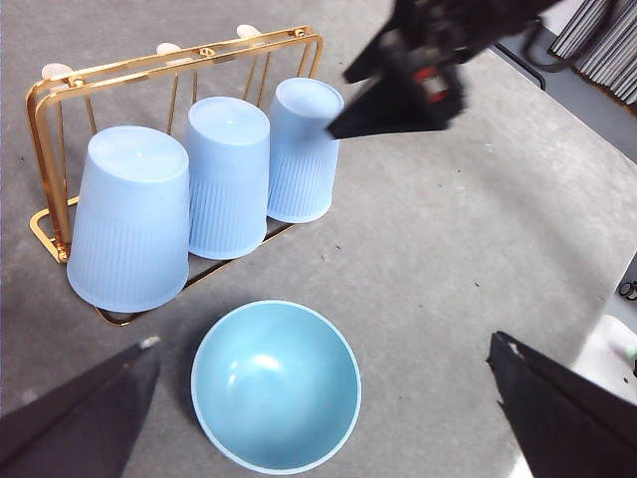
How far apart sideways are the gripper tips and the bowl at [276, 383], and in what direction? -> 4.0 cm to the left
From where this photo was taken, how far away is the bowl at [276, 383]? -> approx. 35.8 cm
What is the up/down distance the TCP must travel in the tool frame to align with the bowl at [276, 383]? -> 16.2 cm down
